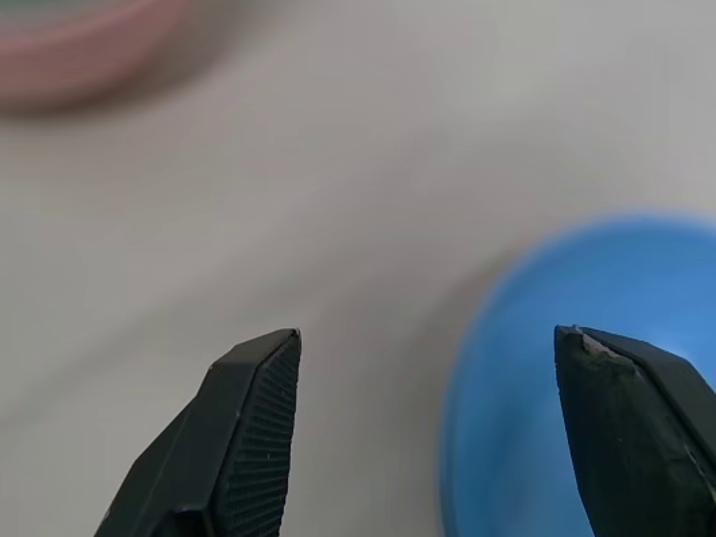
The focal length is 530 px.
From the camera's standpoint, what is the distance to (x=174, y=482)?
0.198 ft

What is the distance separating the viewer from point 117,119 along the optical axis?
0.613 ft

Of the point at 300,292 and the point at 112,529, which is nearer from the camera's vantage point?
the point at 112,529

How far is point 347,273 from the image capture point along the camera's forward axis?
0.183 meters

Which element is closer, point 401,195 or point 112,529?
point 112,529

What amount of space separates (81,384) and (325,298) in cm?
7.6

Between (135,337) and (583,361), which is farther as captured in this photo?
(135,337)

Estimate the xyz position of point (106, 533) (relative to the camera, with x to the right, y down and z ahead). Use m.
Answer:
(-0.027, 0.029, 0.058)

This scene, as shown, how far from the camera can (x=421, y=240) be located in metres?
0.195

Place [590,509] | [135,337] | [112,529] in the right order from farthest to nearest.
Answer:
[135,337], [590,509], [112,529]

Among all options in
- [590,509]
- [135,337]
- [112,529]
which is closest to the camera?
[112,529]

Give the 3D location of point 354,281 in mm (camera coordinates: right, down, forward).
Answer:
(-1, 5, 181)

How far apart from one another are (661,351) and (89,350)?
151 millimetres

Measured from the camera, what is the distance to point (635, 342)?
8.0cm

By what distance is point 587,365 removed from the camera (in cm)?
8.5

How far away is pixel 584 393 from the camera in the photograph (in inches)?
3.35

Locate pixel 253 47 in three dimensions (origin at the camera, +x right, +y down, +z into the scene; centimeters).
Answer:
(-4.2, -8.9, 21.8)

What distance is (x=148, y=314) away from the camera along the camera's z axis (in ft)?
0.549

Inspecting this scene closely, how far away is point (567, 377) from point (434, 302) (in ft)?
0.292

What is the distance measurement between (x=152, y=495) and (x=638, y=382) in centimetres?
6.3

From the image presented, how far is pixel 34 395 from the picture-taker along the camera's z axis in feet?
0.501
